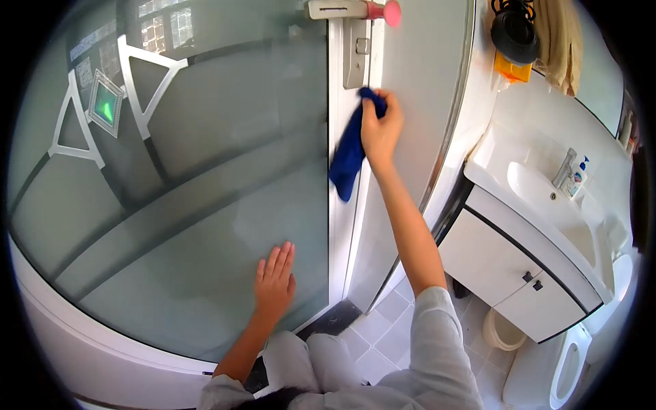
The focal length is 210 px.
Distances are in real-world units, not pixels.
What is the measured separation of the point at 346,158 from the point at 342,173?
23 millimetres

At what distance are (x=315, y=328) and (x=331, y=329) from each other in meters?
0.074

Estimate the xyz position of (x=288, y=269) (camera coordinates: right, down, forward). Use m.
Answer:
(-0.073, 0.132, 0.386)

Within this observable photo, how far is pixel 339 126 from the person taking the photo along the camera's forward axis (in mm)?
297

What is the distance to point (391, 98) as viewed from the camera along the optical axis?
0.270 meters

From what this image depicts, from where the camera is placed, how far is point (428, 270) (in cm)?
27.5

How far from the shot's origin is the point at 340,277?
0.685m

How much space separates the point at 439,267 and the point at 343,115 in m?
0.273

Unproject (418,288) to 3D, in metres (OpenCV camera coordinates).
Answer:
(0.144, 0.139, 0.287)

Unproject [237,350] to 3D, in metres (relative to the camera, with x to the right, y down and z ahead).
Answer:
(-0.170, 0.286, 0.300)

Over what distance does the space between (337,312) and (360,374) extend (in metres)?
0.356

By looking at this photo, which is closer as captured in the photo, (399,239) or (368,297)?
(399,239)

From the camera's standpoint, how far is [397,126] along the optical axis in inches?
10.61

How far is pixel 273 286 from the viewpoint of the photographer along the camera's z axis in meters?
0.366

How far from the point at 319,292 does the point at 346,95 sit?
0.607 m

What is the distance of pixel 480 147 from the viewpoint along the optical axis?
488 mm

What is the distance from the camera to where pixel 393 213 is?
0.300 m

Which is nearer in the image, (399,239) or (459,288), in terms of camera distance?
(399,239)

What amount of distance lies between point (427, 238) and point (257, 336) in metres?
0.350

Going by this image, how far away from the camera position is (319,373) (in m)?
0.497
